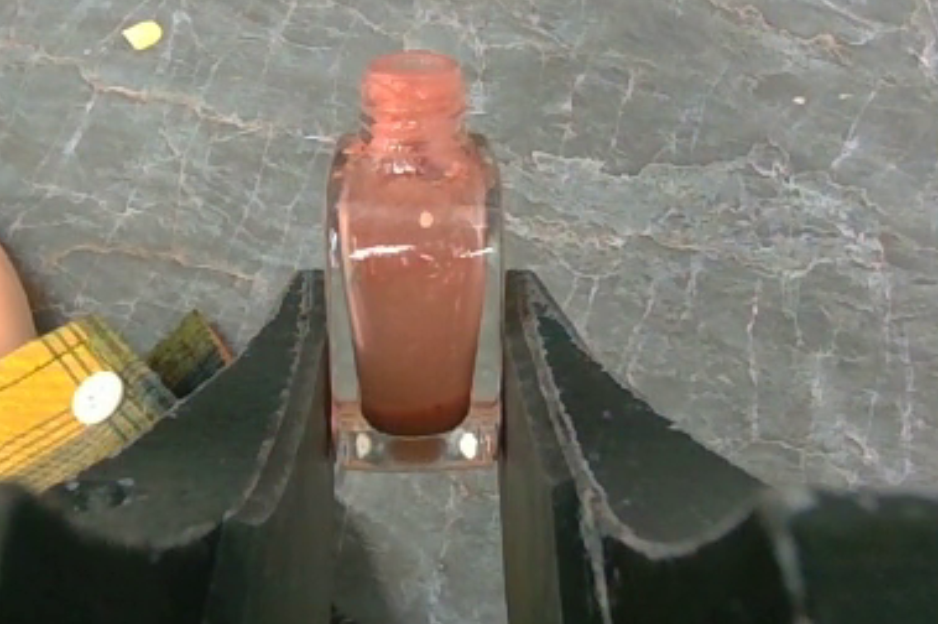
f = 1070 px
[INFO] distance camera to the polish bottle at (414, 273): 11.9 centimetres.
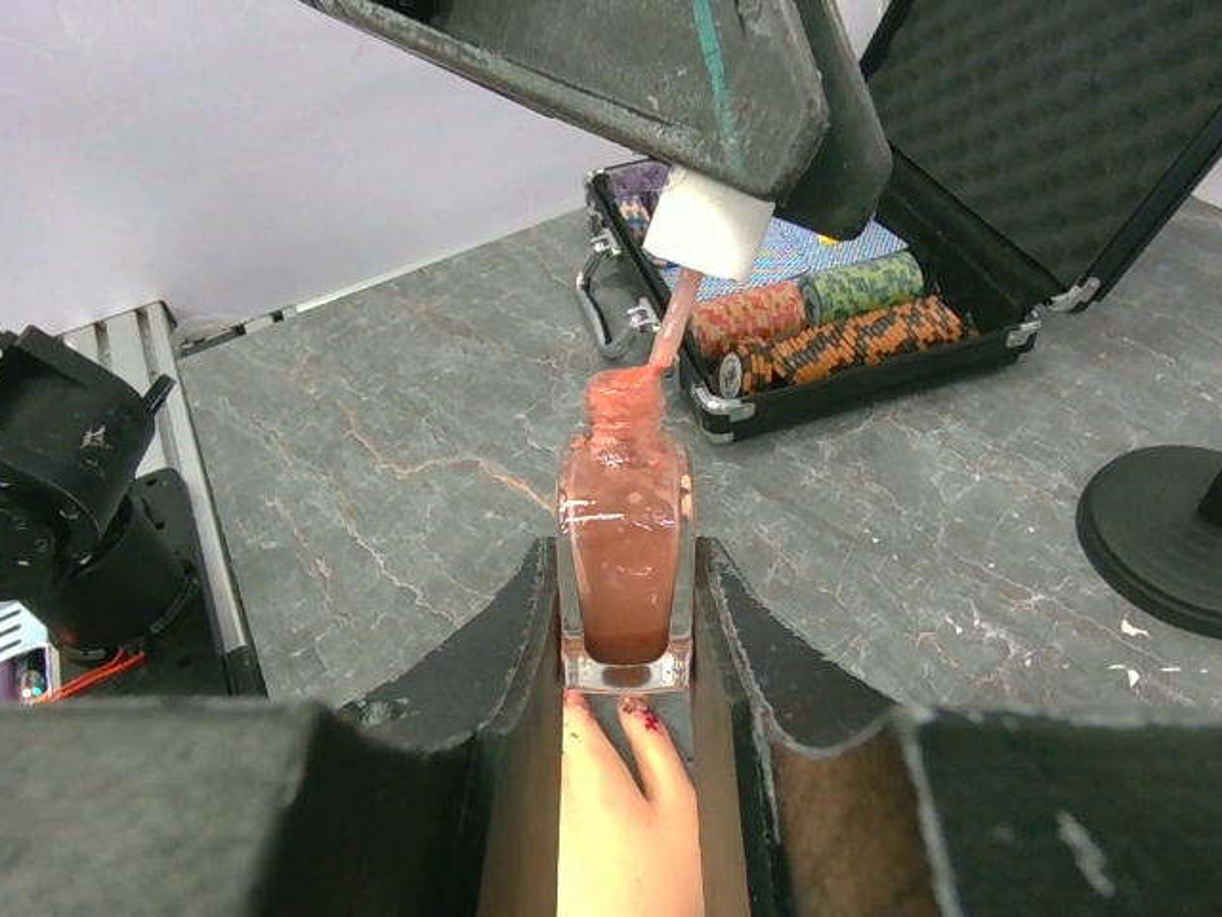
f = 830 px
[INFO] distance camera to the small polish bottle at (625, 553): 11.9 centimetres.
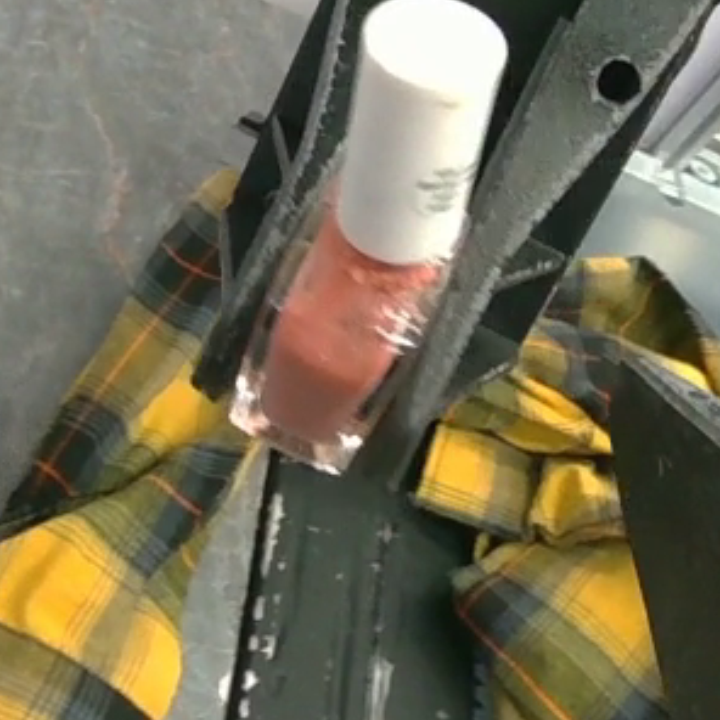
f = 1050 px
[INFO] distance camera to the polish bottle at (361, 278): 13.5 centimetres.
